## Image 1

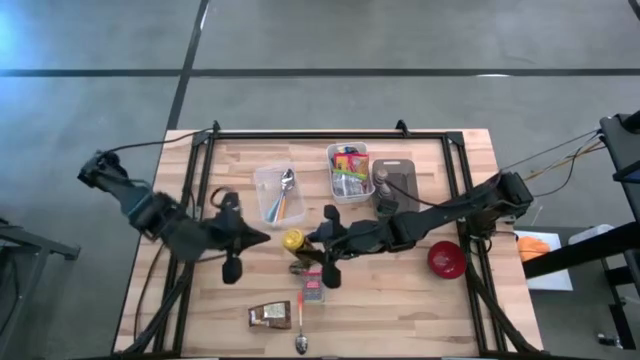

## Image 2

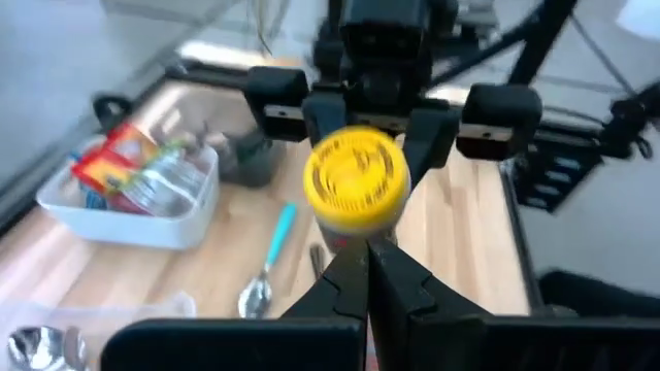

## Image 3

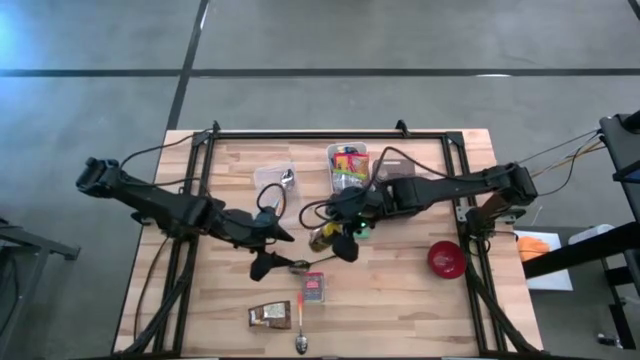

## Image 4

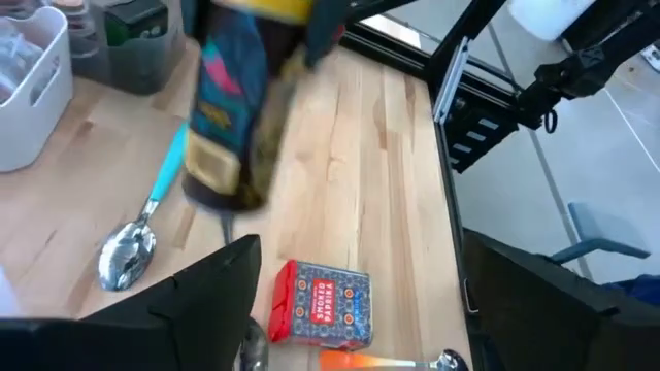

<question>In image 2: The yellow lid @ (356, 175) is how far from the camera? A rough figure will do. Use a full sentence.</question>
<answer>The depth of the yellow lid @ (356, 175) is 15 cm.</answer>
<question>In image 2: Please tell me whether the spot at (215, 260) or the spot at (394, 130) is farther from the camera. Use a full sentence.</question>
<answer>Between the spot at (394, 130) and the spot at (215, 260), the one that lies farther from the camera is the spot at (215, 260).</answer>
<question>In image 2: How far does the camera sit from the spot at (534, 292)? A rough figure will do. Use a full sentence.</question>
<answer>The camera's distance to the spot at (534, 292) comes out to 47 cm.</answer>
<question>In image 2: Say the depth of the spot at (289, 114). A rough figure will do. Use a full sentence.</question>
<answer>Relative to the camera, the spot at (289, 114) sits at a depth of 23 cm.</answer>
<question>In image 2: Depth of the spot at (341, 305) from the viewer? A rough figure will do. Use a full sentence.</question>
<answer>Measured from the camera, the spot at (341, 305) is 6 cm away.</answer>
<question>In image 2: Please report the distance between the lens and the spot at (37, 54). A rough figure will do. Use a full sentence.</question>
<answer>The spot at (37, 54) is at a depth of 243 cm.</answer>
